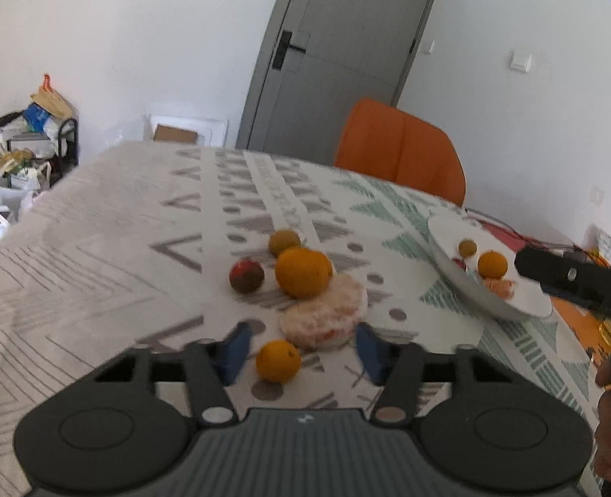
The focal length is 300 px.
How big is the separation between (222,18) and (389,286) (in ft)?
5.269

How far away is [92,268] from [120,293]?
0.116 ft

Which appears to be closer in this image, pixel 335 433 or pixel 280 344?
pixel 335 433

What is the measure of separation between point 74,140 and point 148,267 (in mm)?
1725

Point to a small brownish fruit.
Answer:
(285,241)

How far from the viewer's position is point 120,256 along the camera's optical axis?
0.193 metres

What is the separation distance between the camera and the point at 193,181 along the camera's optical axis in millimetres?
332

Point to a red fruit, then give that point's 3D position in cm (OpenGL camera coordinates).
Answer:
(247,276), at (-4.0, -1.9, -20.0)

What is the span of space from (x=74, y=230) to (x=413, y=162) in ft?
2.884

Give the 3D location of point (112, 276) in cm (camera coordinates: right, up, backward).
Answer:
(-13.6, -1.8, -17.5)

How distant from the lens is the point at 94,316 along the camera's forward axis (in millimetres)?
145

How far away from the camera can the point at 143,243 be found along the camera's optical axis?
212mm

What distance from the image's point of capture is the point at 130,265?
0.189 m

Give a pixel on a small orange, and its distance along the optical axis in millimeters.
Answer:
(279, 365), 148 millimeters

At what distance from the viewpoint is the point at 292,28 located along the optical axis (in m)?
1.268

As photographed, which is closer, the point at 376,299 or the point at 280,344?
the point at 280,344

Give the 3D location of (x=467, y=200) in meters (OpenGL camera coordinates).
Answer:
(0.698, 0.212, -1.132)

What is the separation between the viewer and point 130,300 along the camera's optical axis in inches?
6.56

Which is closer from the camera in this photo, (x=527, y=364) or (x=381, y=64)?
(x=527, y=364)

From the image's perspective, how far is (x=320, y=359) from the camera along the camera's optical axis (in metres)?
0.180
